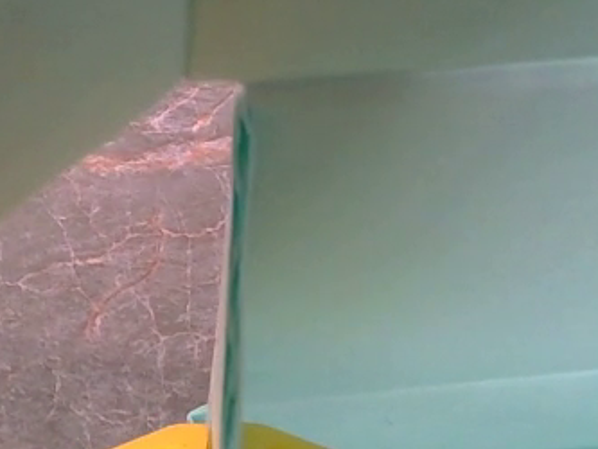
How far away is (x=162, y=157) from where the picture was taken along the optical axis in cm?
22.0

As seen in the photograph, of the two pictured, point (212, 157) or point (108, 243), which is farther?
point (212, 157)

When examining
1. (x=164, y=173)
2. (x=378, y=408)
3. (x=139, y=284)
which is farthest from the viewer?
(x=164, y=173)

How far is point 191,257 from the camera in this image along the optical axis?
7.90 inches

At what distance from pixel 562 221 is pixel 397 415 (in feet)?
0.191

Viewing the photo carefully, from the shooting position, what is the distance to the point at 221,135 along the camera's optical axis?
22.9 centimetres

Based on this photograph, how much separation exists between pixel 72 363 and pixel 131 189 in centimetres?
5.8

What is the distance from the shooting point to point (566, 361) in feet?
0.456

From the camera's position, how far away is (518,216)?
4.11 inches

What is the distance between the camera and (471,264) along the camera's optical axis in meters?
0.111

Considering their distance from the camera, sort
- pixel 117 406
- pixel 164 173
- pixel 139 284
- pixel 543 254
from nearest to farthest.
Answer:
pixel 543 254
pixel 117 406
pixel 139 284
pixel 164 173

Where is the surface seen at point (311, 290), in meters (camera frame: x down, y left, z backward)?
(0.010, -0.002, -0.109)

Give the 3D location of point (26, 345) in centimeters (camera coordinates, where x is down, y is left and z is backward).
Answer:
(3.2, 7.2, -18.0)

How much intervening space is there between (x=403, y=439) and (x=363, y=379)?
0.030 meters

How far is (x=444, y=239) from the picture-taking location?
0.106 meters

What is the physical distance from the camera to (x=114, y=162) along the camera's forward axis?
0.714 ft

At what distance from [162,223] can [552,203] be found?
5.01 inches

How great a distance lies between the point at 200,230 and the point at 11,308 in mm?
57

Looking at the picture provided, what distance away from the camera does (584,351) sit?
137mm

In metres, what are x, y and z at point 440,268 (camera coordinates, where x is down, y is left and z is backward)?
(0.007, -0.021, -0.111)

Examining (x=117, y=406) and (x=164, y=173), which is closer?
(x=117, y=406)
